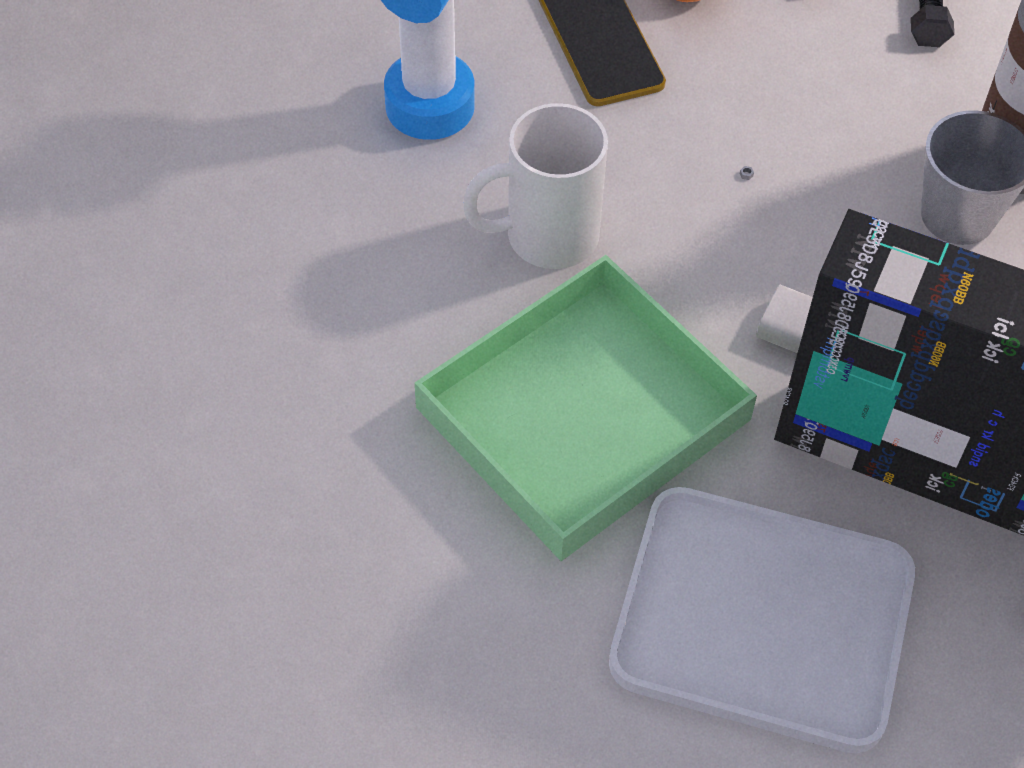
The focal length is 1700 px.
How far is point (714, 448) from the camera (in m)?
1.20
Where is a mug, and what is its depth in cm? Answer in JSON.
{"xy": [547, 202], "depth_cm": 122.5}
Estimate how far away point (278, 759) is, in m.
1.07
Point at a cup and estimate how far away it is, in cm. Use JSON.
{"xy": [972, 164], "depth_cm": 131.6}
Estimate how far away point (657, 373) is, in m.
1.24
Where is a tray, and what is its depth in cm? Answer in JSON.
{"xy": [765, 619], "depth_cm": 112.8}
